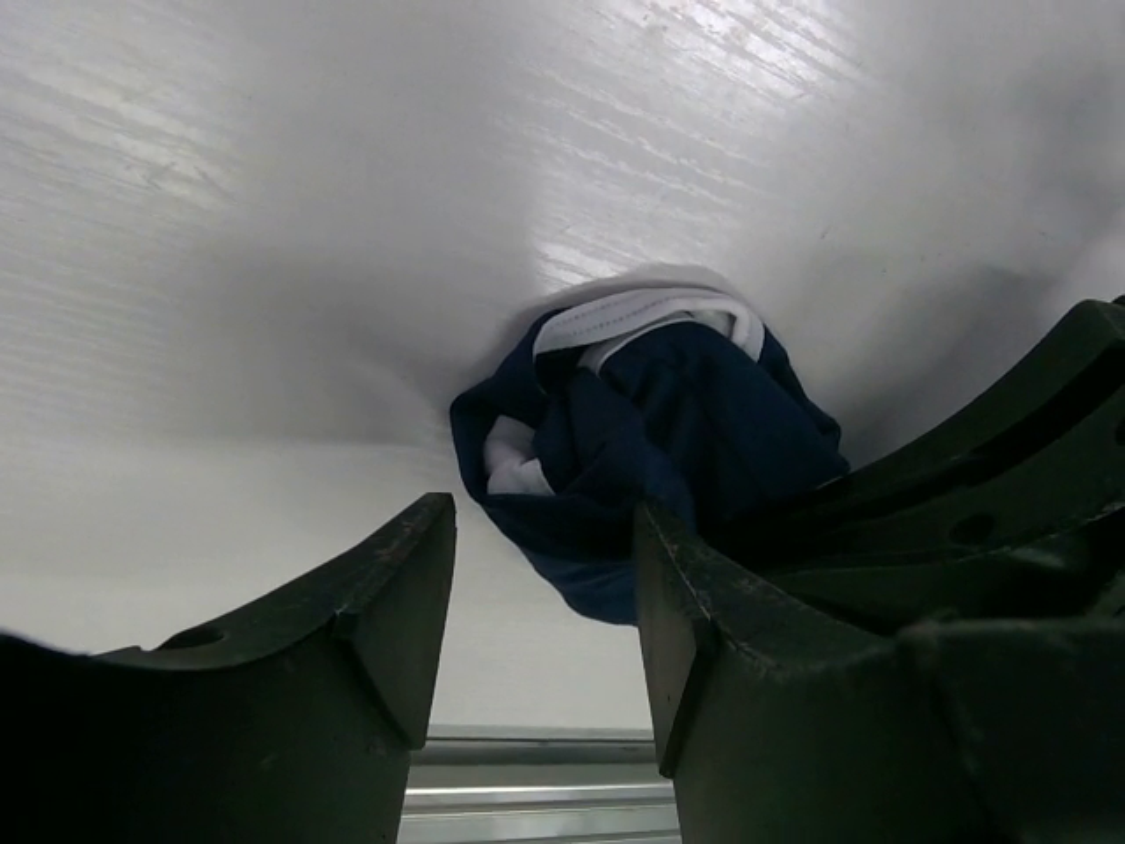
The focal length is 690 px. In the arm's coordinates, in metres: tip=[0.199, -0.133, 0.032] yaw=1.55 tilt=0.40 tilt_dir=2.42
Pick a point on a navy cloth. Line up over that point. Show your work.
Navy cloth: at (689, 426)
Going straight down, the gripper lands at: (540, 506)
Offset right in the image ≈ 0.042 m
Offset up in the image ≈ 0.003 m
Image right, in the arm's axes = (cos(yaw), sin(yaw)) = (cos(1.55), sin(1.55)) = (0.021, 1.000)
Image up, in the arm's axes = (-sin(yaw), cos(yaw)) = (-1.000, 0.021)
Move = offset right · image right + offset up · image up = 0.042 · (0.021, 1.000) + 0.003 · (-1.000, 0.021) = (-0.002, 0.042) m
New position = tip + move = (0.199, -0.133) + (-0.002, 0.042) = (0.197, -0.091) m
Distance to move = √((-0.002)² + 0.042²) = 0.042 m
Lined up before moving (within 0.02 m)? 0.042 ≥ 0.02, so no
